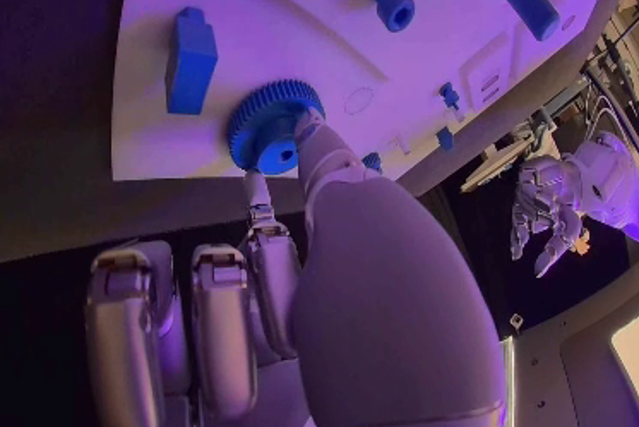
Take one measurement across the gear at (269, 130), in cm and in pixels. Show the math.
True size ≈ 5.3 cm
Opposite edges: (246, 170), (298, 81)
Apparent size = √((298 - 246)² + (170 - 81)²) = 103 px
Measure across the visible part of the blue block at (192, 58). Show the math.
True size ≈ 3.2 cm
Opposite edges: (185, 114), (199, 8)
Apparent size = √((199 - 185)² + (114 - 8)²) = 107 px
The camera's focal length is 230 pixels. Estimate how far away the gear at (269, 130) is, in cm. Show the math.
Depth = focal length · true size / apparent size = 230 · 5.3 / 103 = 11.8 cm
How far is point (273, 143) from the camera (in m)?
0.12
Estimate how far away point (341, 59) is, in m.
0.12
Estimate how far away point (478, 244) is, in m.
2.28
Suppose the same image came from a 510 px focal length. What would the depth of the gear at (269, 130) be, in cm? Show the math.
Depth = focal length · true size / apparent size = 510 · 5.3 / 103 = 26.2 cm
